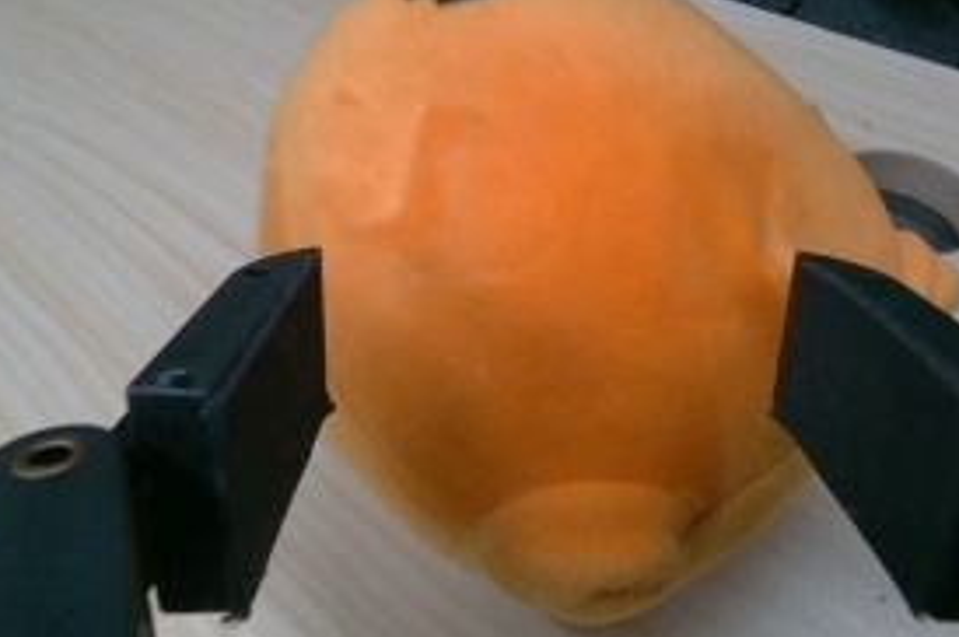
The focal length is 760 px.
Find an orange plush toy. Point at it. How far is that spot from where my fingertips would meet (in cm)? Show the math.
Where the fingertips would meet: at (538, 289), depth: about 11.2 cm
Orange plush toy: at (558, 176), depth: about 11.7 cm
Forward = object depth - fingertip depth = 11.7 - 11.2 = 0.5 cm
Right of the fingertips: about 0.3 cm
Down from the fingertips: about -1.7 cm
Straight-line distance = sqrt(forward^2 + right^2 + down^2) = sqrt(0.5^2 + 0.3^2 + (-1.7)^2) = 1.8 cm
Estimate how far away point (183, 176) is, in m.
0.278
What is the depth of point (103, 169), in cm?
28.4
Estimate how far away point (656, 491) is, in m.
0.109
